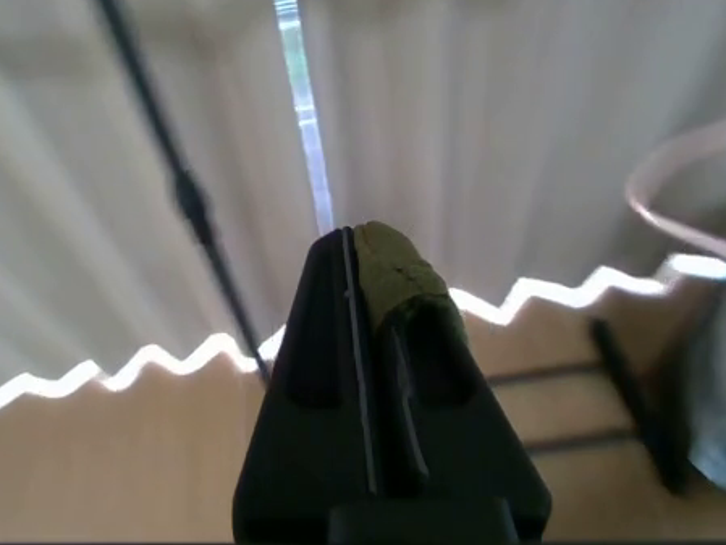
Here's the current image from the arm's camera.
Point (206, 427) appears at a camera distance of 121.0 centimetres.
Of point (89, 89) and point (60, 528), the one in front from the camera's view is point (89, 89).
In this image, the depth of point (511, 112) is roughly 84.5 centimetres.
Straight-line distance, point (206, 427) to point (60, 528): 37.1 centimetres.
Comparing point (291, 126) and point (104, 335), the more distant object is point (104, 335).
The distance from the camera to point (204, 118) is 76.7 centimetres.
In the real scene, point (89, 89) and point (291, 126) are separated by 28.3 centimetres, point to point.
